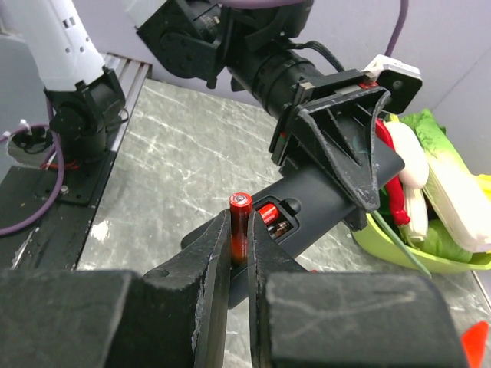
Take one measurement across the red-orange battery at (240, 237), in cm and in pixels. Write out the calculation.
Real size ≈ 3.7 cm
Opposite edges: (240, 192), (240, 264)
Size in the image = 264 - 192 = 72 px
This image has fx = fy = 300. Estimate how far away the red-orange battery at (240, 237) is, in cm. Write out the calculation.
Depth = focal length * real size / size in the image = 300 * 3.7 / 72 = 15.4 cm
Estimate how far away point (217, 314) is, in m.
0.085
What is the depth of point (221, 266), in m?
0.094
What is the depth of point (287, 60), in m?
0.262
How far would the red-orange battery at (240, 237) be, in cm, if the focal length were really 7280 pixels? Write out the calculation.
Depth = focal length * real size / size in the image = 7280 * 3.7 / 72 = 374.1 cm
